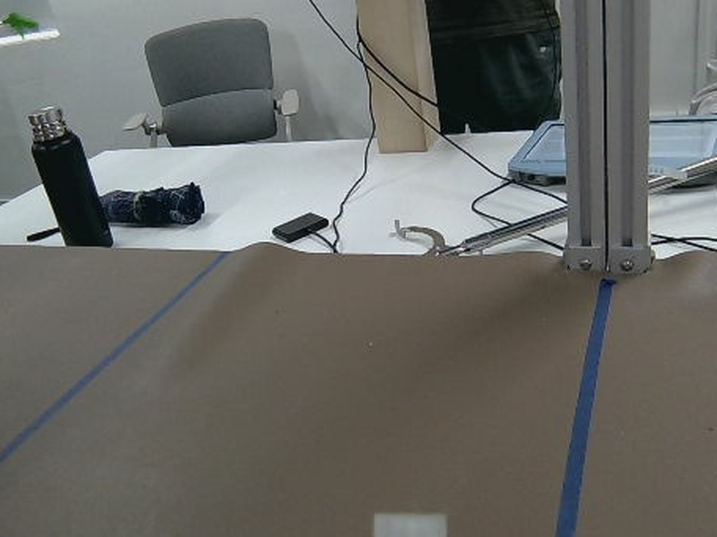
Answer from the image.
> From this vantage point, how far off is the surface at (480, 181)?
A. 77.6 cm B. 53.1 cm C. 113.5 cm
C. 113.5 cm
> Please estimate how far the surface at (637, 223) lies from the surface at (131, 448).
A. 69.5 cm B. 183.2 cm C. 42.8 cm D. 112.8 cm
C. 42.8 cm
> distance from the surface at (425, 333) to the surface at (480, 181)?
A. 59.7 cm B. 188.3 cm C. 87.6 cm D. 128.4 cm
A. 59.7 cm
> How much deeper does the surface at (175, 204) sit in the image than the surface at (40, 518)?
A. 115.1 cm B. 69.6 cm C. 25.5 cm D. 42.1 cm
B. 69.6 cm
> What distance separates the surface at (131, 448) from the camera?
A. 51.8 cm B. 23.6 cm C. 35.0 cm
A. 51.8 cm
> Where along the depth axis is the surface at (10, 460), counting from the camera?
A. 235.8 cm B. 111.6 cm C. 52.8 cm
C. 52.8 cm
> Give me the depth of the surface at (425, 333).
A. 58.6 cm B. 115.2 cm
A. 58.6 cm
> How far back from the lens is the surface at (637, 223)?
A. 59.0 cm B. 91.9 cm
A. 59.0 cm
